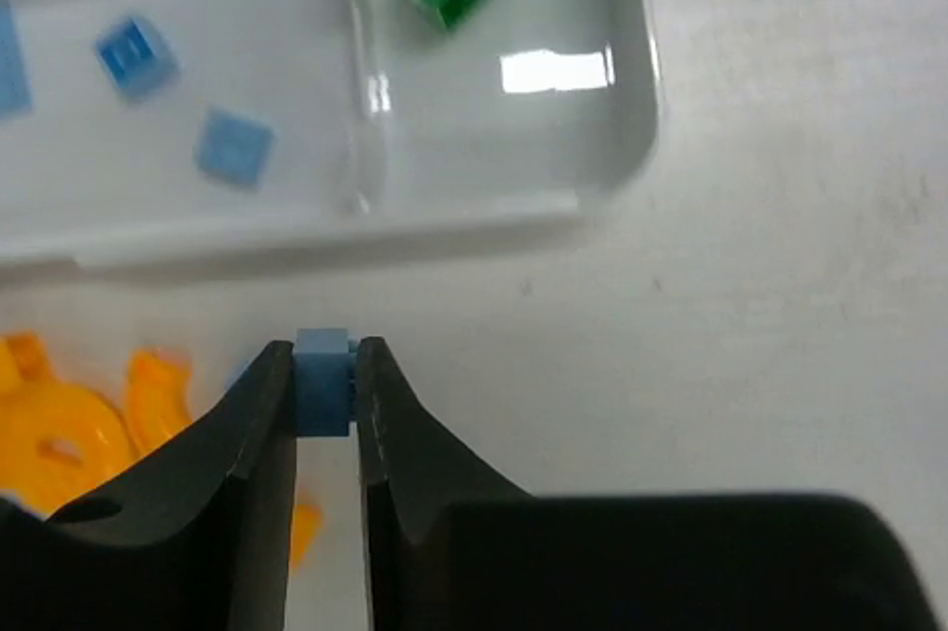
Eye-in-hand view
**In which horizontal direction in the image should the gripper be moved to line up with the orange curved lego seen at (x=61, y=443)?**
left

**are the fingers sitting to the right of the little blue brick seen at (x=133, y=53)?**
yes

**Which horizontal direction in the frame leads the tray seen at (x=520, y=119) to the little blue brick seen at (x=133, y=53)?**
left

**in the picture, is the tray seen at (x=520, y=119) down or up relative to the orange curved lego seen at (x=61, y=443)?**
up

**To be placed on the little blue brick seen at (x=133, y=53), does the orange curved lego seen at (x=61, y=443) have to go down or up in the frame?**
up

**Hey, if I nudge the gripper 4 cm forward, are the fingertips going to end up short of the tray seen at (x=520, y=119)?**
yes

**Is 1 cm of forward travel too little to carry the fingertips to the point where they line up with the orange curved lego seen at (x=61, y=443)?**
yes

